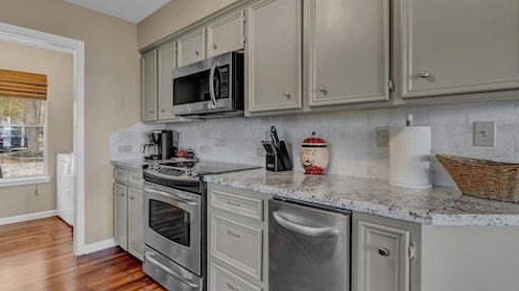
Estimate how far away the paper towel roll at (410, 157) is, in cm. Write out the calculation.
Opposite edges: (410, 125), (410, 188)
Physical span ≈ 30.4 cm
Apparent span = 188 − 125 = 63 px
Focal length ≈ 290 px
Distance from the camera = focal length × physical span ÷ apparent span = 290 × 30.4 ÷ 63 = 139.9 cm
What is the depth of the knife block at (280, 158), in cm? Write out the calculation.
Opposite edges: (281, 140), (281, 171)
Physical span ≈ 22.5 cm
Apparent span = 171 − 140 = 31 px
Distance from the camera = focal length × physical span ÷ apparent span = 290 × 22.5 ÷ 31 = 210.5 cm
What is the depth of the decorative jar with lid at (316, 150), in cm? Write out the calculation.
Opposite edges: (314, 132), (314, 175)
Physical span ≈ 27.8 cm
Apparent span = 175 − 132 = 43 px
Distance from the camera = focal length × physical span ÷ apparent span = 290 × 27.8 ÷ 43 = 187.5 cm
